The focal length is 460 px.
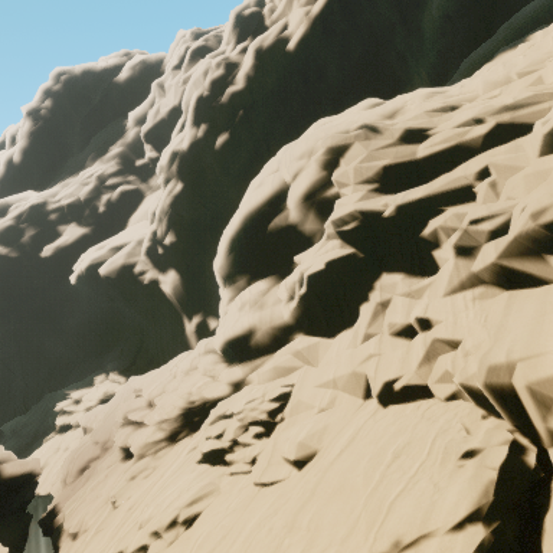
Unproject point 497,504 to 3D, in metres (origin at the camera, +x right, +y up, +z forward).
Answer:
(4.19, -4.29, 8.49)

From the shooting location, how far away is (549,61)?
19.0 meters

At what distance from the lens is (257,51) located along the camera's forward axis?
39554 millimetres

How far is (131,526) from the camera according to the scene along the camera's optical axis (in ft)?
60.9

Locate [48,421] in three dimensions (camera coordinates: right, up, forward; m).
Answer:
(-22.65, -14.44, 49.84)

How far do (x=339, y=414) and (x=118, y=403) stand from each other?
24.3 meters

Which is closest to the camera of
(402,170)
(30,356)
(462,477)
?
(462,477)

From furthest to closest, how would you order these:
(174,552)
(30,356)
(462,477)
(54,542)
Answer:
(30,356)
(54,542)
(174,552)
(462,477)

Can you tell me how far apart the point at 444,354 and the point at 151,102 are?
66.4 metres

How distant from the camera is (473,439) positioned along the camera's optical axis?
387 inches

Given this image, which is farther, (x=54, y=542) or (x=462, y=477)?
(x=54, y=542)

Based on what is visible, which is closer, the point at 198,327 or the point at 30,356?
the point at 198,327

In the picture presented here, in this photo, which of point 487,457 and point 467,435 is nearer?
point 487,457

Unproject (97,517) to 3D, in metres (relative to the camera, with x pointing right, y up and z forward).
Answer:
(-7.85, -10.72, 22.06)

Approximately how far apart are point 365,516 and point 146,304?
40.9 meters

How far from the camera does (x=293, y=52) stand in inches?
1469

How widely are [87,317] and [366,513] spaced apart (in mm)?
49758

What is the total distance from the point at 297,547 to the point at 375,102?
22120mm

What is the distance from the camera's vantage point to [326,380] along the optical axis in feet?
57.9

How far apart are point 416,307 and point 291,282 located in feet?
24.0

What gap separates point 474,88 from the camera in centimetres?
2037

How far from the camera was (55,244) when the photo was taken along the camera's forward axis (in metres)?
60.9

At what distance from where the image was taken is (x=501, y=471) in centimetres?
898
